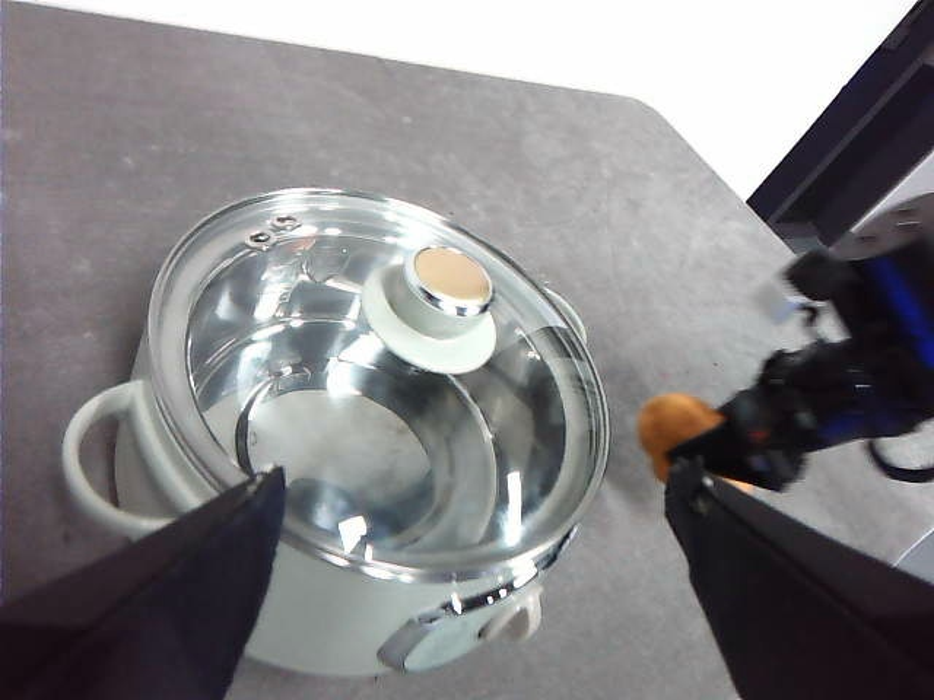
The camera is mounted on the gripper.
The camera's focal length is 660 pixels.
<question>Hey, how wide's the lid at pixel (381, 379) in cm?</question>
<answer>23.4</answer>
